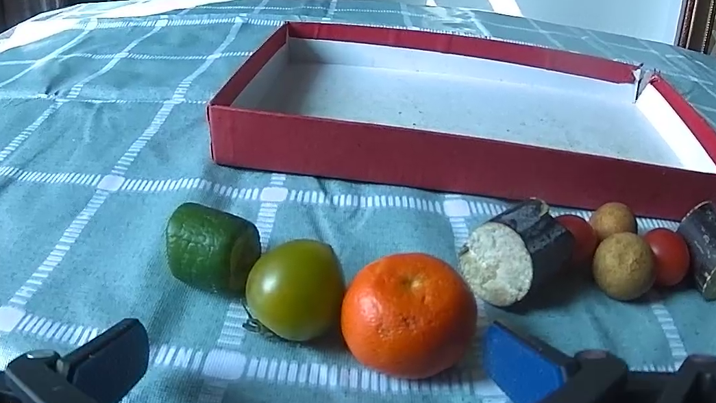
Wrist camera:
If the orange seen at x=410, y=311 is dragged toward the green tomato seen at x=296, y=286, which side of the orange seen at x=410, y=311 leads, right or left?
Left

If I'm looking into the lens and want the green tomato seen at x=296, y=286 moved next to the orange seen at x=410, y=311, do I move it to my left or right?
Left

